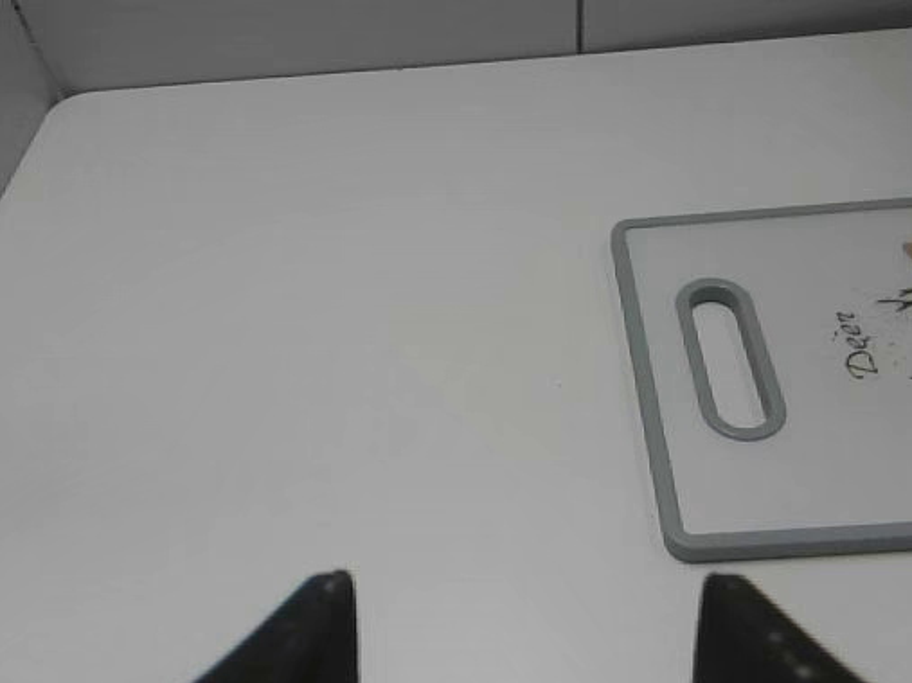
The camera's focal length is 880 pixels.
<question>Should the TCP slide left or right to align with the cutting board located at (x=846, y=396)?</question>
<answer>Right, as far as I can tell.</answer>
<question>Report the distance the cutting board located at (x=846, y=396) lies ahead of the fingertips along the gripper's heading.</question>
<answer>Estimated 30.2 centimeters.</answer>
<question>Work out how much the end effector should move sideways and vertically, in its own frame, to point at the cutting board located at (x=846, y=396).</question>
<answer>You'd move 15.9 centimeters right and 7.4 centimeters down.</answer>
